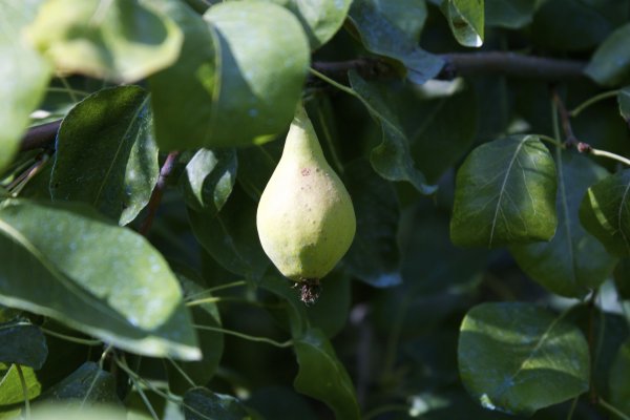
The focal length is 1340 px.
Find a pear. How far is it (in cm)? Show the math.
Position in the image: (305, 211)
Edges: (300, 104), (309, 301)
Apparent span = √((309 - 300)² + (301 - 104)²) = 197 px
True span ≈ 7.9 cm
Distance from the camera = focal length · true span / apparent span = 1340 · 7.9 / 197 = 53.7 cm
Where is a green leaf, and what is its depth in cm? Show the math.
Position in the image: (570, 238)
Edges: (562, 294), (579, 155)
Apparent span = √((579 - 562)² + (294 - 155)²) = 140 px
True span ≈ 6.7 cm
Distance from the camera = focal length · true span / apparent span = 1340 · 6.7 / 140 = 64.1 cm
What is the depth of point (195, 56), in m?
0.483
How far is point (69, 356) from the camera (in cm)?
63.2
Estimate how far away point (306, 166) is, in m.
0.544
